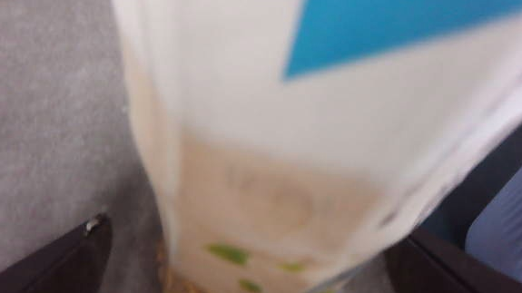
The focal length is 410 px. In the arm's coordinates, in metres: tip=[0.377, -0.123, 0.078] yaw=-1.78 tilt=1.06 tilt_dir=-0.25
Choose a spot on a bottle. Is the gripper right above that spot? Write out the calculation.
Bottle: at (249, 87)
Spot straight below the gripper: (239, 285)
Error right in the image ≈ -0.006 m (measured in the arm's xy plane; from this camera angle, the point appears right of the landing spot)
Error up in the image ≈ -0.020 m (measured in the arm's xy plane; from this camera angle, the point appears above the landing spot)
Image right, in the arm's axes = (cos(yaw), sin(yaw)) = (cos(-1.78), sin(-1.78)) = (-0.208, -0.978)
Image up, in the arm's axes = (-sin(yaw), cos(yaw)) = (0.978, -0.208)
Move = error right × image right + error up × image up = -0.006 × (-0.208, -0.978) + (-0.020) × (0.978, -0.208) = (-0.018, 0.010) m
Goal = tip + move = (0.377, -0.123) + (-0.018, 0.010) = (0.359, -0.113) m
Distance to move = √((-0.018)² + 0.010²) = 0.021 m
Lined up (within 0.02 m)? 0.021 ≥ 0.02, so no
